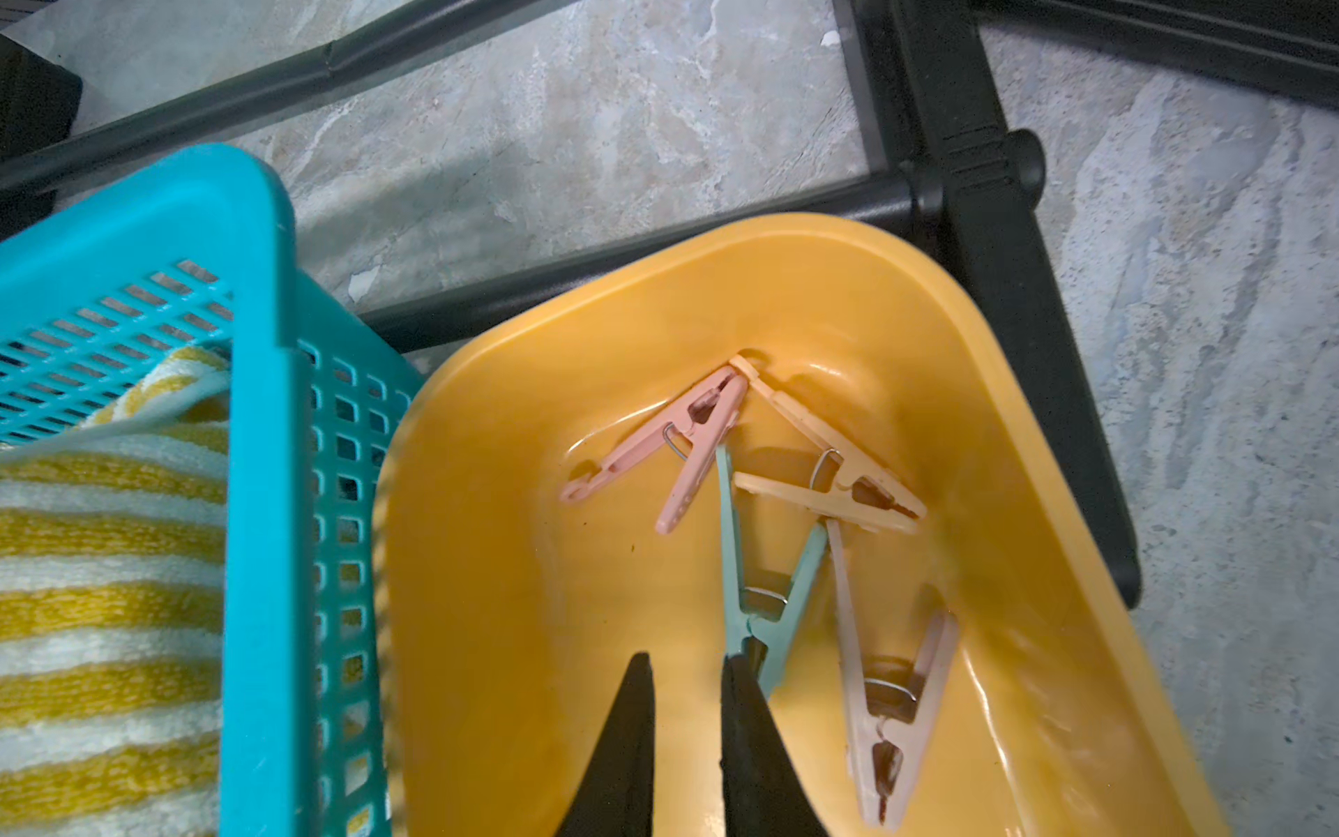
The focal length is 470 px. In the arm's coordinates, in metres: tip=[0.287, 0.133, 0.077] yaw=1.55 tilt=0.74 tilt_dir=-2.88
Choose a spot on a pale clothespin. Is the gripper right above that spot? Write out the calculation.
Pale clothespin: pixel (699, 413)
Where the gripper would land: (729, 628)
Error right in the image ≈ -0.011 m
Error up in the image ≈ 0.069 m
Image right, in the arm's axes = (cos(yaw), sin(yaw)) = (cos(1.55), sin(1.55)) = (0.021, 1.000)
Image up, in the arm's axes = (-sin(yaw), cos(yaw)) = (-1.000, 0.021)
Move = error right × image right + error up × image up = -0.011 × (0.021, 1.000) + 0.069 × (-1.000, 0.021) = (-0.069, -0.010) m
Target = tip + move = (0.287, 0.133) + (-0.069, -0.010) = (0.218, 0.123) m
Length of the move = √((-0.069)² + (-0.010)²) = 0.070 m
Lined up (within 0.02 m)? 0.070 ≥ 0.02, so no
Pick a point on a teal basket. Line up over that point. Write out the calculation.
Teal basket: pixel (164, 266)
Where the gripper would land: (729, 628)
Error right in the image ≈ -0.164 m
Error up in the image ≈ 0.101 m
Image right, in the arm's axes = (cos(yaw), sin(yaw)) = (cos(1.55), sin(1.55)) = (0.021, 1.000)
Image up, in the arm's axes = (-sin(yaw), cos(yaw)) = (-1.000, 0.021)
Move = error right × image right + error up × image up = -0.164 × (0.021, 1.000) + 0.101 × (-1.000, 0.021) = (-0.104, -0.162) m
Target = tip + move = (0.287, 0.133) + (-0.104, -0.162) = (0.183, -0.029) m
Length of the move = √((-0.104)² + (-0.162)²) = 0.193 m
Lined up before moving (within 0.02 m)? 0.193 ≥ 0.02, so no
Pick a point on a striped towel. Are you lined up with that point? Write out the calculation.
Striped towel: pixel (123, 553)
Where the gripper would land: (729, 628)
Error right in the image ≈ -0.127 m
Error up in the image ≈ 0.021 m
Image right, in the arm's axes = (cos(yaw), sin(yaw)) = (cos(1.55), sin(1.55)) = (0.021, 1.000)
Image up, in the arm's axes = (-sin(yaw), cos(yaw)) = (-1.000, 0.021)
Move = error right × image right + error up × image up = -0.127 × (0.021, 1.000) + 0.021 × (-1.000, 0.021) = (-0.024, -0.127) m
Target = tip + move = (0.287, 0.133) + (-0.024, -0.127) = (0.263, 0.006) m
Length of the move = √((-0.024)² + (-0.127)²) = 0.129 m
Lined up (within 0.02 m)? 0.129 ≥ 0.02, so no
